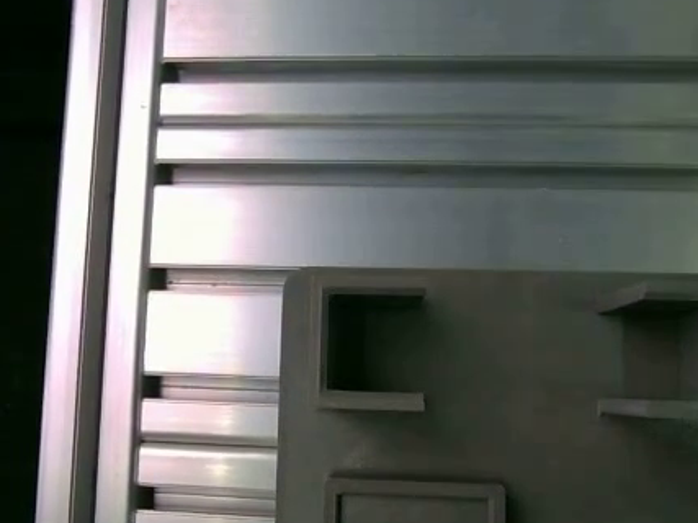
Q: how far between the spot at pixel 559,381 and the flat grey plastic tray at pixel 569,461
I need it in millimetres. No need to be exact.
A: 27
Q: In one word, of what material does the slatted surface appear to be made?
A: Metal
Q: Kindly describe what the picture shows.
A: A flat grey piece with raised brackets and a raised rectangular frame rests on a shiny, grooved silver surface, with a dark area at the left.
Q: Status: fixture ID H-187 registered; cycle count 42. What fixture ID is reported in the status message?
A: H-187
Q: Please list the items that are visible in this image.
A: A grey plate with raised holders, metal profiles
